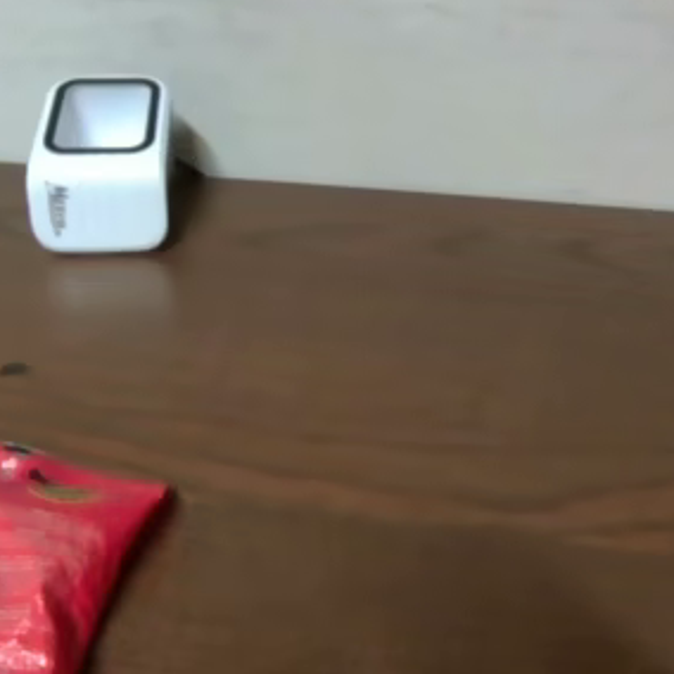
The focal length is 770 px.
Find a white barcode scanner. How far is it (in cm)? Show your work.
Location: (98, 164)
Edges: (29, 164), (169, 164)
Size in the image = 169 - 29 = 140 px
Real size ~ 8.6 cm
Depth = focal length * real size / size in the image = 770 * 8.6 / 140 = 47.3 cm
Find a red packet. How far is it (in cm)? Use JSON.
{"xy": [51, 516], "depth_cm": 27.1}
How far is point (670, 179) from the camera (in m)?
0.579
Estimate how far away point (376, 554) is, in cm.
30.0
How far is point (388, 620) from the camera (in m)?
0.274
